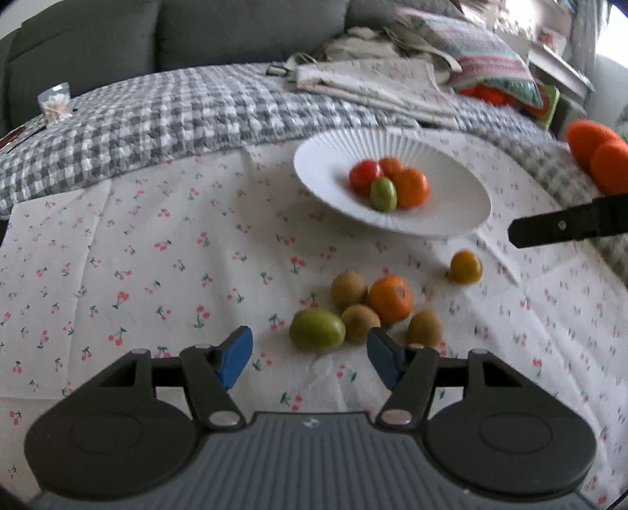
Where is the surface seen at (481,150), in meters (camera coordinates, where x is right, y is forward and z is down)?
(0.281, 0.396, -0.185)

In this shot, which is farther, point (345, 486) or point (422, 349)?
point (422, 349)

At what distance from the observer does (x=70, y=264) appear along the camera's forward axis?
0.712 ft

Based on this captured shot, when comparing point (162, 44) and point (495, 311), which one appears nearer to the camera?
point (495, 311)

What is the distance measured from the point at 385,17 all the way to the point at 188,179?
905mm

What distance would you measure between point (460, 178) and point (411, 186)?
8.6cm

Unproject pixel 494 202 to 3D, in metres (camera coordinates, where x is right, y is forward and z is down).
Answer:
(0.240, 0.321, -0.079)

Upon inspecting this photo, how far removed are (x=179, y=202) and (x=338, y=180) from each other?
16.9cm

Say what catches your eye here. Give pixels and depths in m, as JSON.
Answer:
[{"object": "cherry-print cloth", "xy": [157, 255], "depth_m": 0.234}]

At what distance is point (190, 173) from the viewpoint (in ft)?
1.045

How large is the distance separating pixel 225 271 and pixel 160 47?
814mm

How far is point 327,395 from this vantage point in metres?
0.163

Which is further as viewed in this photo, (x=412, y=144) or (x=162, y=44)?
(x=162, y=44)

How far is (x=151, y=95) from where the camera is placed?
0.377 meters

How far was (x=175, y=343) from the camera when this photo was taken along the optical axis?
18.1 cm

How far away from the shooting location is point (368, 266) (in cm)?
23.8

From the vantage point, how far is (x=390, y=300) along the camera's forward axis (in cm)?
19.0

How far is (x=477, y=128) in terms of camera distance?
44.4cm
